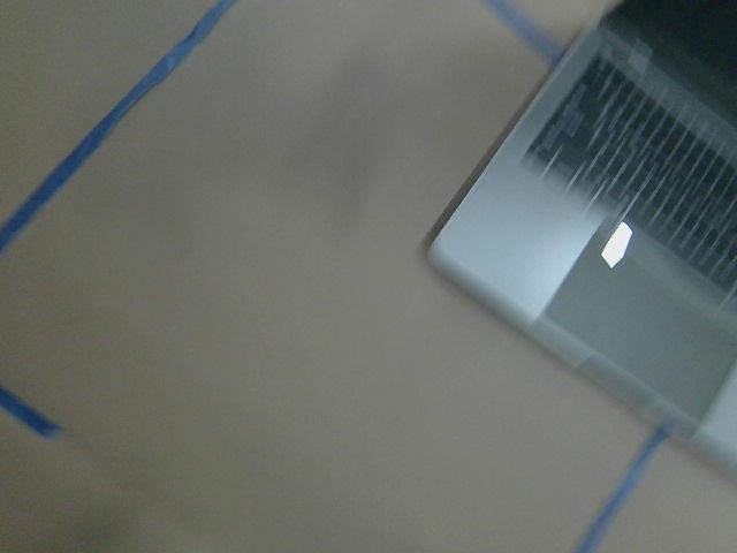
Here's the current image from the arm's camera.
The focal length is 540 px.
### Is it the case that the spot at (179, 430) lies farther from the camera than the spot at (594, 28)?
no

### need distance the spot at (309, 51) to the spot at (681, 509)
0.404 meters

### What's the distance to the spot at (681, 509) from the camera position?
0.374 meters

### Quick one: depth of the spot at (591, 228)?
0.372 meters

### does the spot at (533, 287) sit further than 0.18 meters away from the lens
yes

